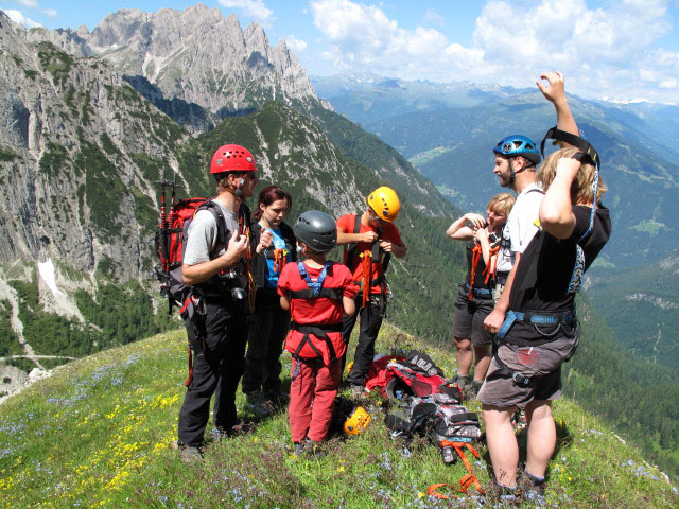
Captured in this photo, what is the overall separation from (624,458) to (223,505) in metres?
6.18

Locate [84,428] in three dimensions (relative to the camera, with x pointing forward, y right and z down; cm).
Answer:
(948, -618, 422)

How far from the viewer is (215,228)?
5.55 metres

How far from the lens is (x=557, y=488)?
508 centimetres

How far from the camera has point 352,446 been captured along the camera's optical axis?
238 inches

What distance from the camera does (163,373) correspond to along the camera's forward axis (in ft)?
43.2

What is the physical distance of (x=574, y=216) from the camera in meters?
3.73

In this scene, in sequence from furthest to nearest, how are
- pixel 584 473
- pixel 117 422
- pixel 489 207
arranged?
pixel 117 422, pixel 489 207, pixel 584 473

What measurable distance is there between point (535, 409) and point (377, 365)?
4.25m

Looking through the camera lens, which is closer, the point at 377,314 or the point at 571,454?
the point at 571,454

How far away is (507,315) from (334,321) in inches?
98.7

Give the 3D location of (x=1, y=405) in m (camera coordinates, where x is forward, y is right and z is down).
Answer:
(13.80, -11.92, 5.33)

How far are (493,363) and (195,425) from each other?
14.7 feet

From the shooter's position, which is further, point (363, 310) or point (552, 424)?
point (363, 310)

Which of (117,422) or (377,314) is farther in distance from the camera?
(117,422)

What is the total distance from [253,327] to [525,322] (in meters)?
5.14

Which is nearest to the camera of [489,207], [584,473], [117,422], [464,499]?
[464,499]

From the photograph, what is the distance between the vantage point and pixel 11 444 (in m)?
9.09

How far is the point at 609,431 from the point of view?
8.04m

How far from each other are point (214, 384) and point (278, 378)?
2618 millimetres

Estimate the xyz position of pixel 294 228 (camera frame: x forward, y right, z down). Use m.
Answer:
(6.03, -0.69, -0.40)

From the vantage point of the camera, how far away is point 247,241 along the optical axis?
5410mm

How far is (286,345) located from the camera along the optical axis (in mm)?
5934
